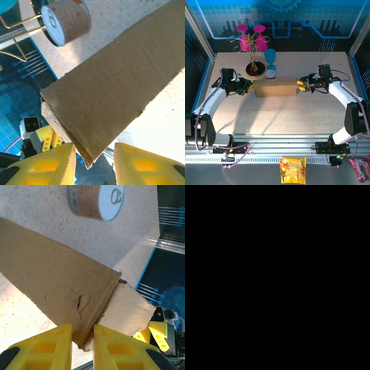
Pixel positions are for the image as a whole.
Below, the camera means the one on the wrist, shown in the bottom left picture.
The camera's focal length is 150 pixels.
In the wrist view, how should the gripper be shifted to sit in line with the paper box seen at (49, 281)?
Left by 2.4 cm and up by 1.9 cm.
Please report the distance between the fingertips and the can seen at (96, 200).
About 18.2 cm.
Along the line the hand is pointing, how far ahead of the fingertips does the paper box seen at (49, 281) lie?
About 3.0 cm.
